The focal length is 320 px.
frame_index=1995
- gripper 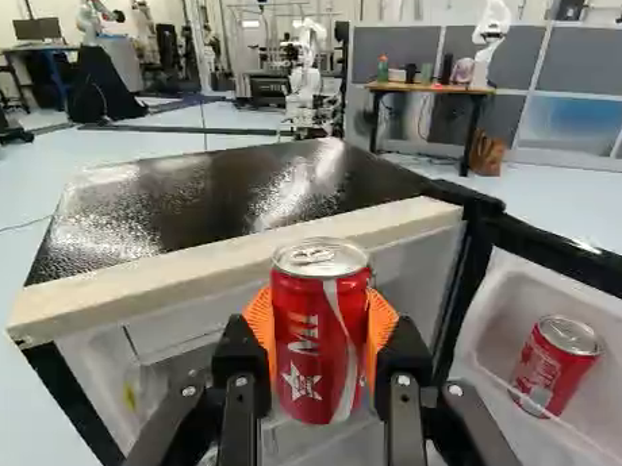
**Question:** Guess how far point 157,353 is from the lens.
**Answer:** 34 centimeters

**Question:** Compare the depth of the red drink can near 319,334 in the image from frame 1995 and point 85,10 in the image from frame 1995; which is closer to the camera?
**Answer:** the red drink can near 319,334 in the image from frame 1995

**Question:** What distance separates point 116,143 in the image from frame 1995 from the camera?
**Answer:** 390 centimeters

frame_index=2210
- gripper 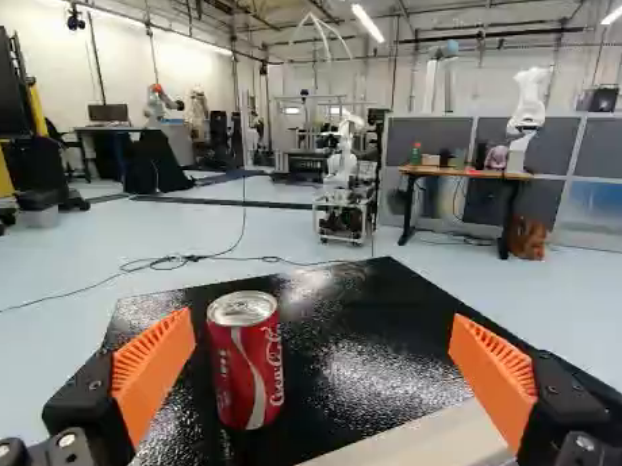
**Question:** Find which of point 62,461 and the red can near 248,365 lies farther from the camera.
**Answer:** the red can near 248,365

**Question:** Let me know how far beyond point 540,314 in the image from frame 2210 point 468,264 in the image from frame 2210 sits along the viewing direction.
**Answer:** 77 centimeters

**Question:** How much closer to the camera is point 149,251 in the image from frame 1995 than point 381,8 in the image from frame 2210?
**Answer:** 728 centimeters

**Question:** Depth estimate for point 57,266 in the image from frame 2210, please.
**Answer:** 258 centimeters

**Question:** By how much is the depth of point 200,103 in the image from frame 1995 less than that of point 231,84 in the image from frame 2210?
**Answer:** 237 centimeters

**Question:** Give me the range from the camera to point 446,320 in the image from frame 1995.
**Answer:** 46 centimeters

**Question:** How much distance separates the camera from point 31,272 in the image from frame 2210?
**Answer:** 248 centimeters

